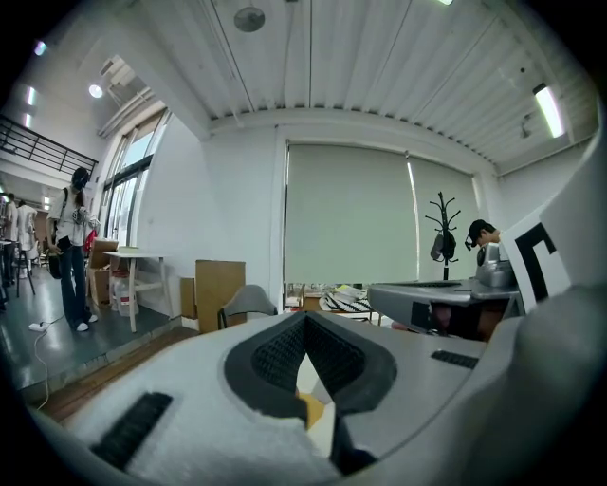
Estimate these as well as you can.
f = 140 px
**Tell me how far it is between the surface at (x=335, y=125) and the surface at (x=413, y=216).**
1.57 m

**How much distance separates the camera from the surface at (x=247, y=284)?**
1.41 m

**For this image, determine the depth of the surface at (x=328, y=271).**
1.61 m

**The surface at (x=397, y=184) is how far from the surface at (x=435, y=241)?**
0.89 m

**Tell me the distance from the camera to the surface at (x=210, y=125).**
1.46 m

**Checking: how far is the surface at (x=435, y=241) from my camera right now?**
1.21 m

